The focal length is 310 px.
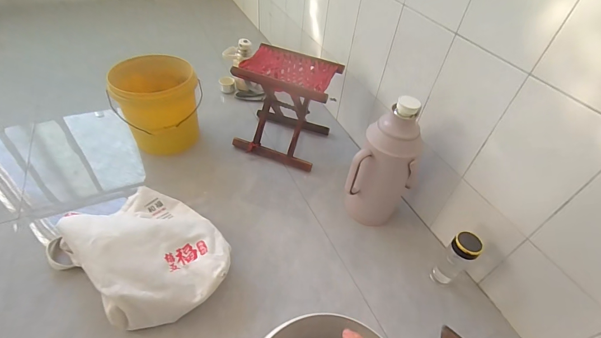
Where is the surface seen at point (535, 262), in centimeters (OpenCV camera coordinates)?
(53.5, 21.2, 71.2)

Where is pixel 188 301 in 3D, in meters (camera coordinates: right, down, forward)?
(-0.255, 0.302, 0.713)

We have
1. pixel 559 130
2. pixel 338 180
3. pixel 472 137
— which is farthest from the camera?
pixel 338 180

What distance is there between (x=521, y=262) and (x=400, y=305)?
30.4 centimetres

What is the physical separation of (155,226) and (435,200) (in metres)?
0.795

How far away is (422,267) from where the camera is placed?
2.953ft

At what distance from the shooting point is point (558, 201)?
634mm

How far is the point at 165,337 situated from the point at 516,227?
2.794 feet

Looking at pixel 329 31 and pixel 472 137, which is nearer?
pixel 472 137

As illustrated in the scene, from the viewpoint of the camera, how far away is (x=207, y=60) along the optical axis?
1.618 metres

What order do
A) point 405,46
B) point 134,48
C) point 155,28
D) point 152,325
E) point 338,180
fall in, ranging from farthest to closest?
point 155,28, point 134,48, point 338,180, point 405,46, point 152,325

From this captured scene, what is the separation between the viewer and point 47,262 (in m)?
0.778

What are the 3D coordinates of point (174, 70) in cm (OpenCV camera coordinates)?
(-47.8, -37.4, 118.9)

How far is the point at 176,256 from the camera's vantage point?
76.3 centimetres

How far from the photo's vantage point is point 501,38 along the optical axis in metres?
0.655

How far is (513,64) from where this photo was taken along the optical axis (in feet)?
2.120

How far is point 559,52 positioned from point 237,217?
86.9 cm

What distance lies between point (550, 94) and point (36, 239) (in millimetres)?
1214

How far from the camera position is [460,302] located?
841 millimetres

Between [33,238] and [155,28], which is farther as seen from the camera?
[155,28]

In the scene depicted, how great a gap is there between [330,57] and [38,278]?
3.970 feet

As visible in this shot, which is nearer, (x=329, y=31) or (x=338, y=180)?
(x=338, y=180)

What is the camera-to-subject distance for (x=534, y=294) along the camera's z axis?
73.6cm
